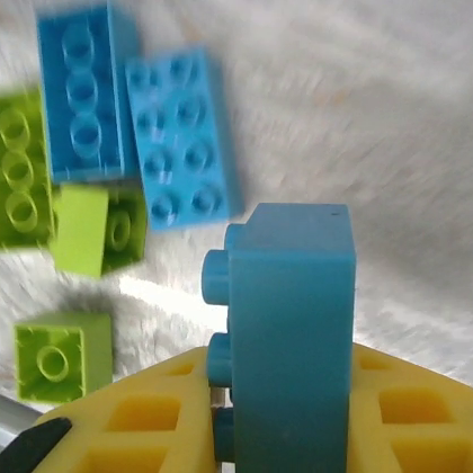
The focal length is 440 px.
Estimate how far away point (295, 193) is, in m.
0.17
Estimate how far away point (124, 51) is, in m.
0.17
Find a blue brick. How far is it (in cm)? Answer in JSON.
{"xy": [87, 42], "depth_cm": 16.3}
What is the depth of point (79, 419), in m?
0.06
